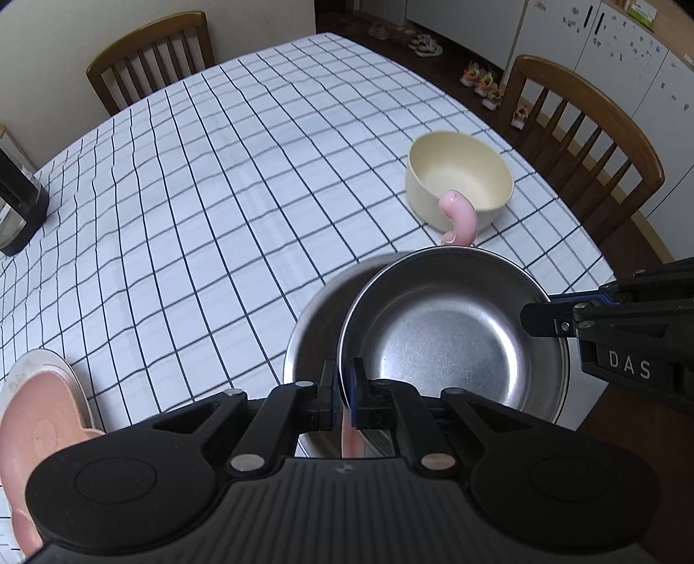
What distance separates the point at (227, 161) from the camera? Roughly 36.4 centimetres from the viewpoint.
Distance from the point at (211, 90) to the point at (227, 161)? About 21.2 centimetres, straight-line.
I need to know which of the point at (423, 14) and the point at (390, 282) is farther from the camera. My answer is the point at (423, 14).
